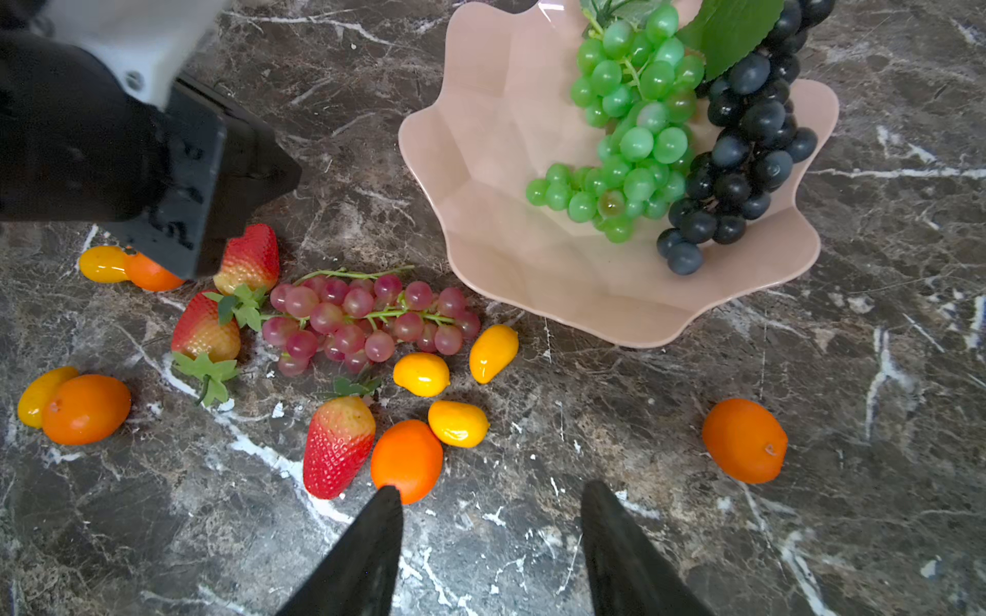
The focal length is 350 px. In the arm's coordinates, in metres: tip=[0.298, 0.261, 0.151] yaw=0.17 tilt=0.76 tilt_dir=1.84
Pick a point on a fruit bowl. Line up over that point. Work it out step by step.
Fruit bowl: pixel (507, 134)
Spot straight below the gripper: (507, 451)
Gap right in the image ~ 0.004 m
Gap up in the image ~ 0.214 m
Image right, in the arm's axes = (cos(yaw), sin(yaw)) = (cos(0.17), sin(0.17)) = (0.986, 0.169)
Image up, in the arm's axes = (-sin(yaw), cos(yaw)) = (-0.169, 0.986)
Move = gap right * image right + gap up * image up = 0.004 * (0.986, 0.169) + 0.214 * (-0.169, 0.986) = (-0.032, 0.212) m
Goal = tip + move = (0.298, 0.261) + (-0.032, 0.212) = (0.266, 0.473) m
Distance to move = sqrt((-0.032)**2 + 0.212**2) = 0.214 m
Already lined up (within 0.02 m)? 0.214 >= 0.02, so no
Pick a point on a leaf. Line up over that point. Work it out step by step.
Leaf: pixel (731, 26)
Spot straight below the gripper: (507, 451)
Gap right in the image ~ 0.126 m
Gap up in the image ~ 0.208 m
Image right, in the arm's axes = (cos(yaw), sin(yaw)) = (cos(0.17), sin(0.17)) = (0.986, 0.169)
Image up, in the arm's axes = (-sin(yaw), cos(yaw)) = (-0.169, 0.986)
Move = gap right * image right + gap up * image up = 0.126 * (0.986, 0.169) + 0.208 * (-0.169, 0.986) = (0.089, 0.226) m
Goal = tip + move = (0.298, 0.261) + (0.089, 0.226) = (0.387, 0.487) m
Distance to move = sqrt(0.089**2 + 0.226**2) = 0.243 m
Already lined up (within 0.02 m)? 0.243 >= 0.02, so no
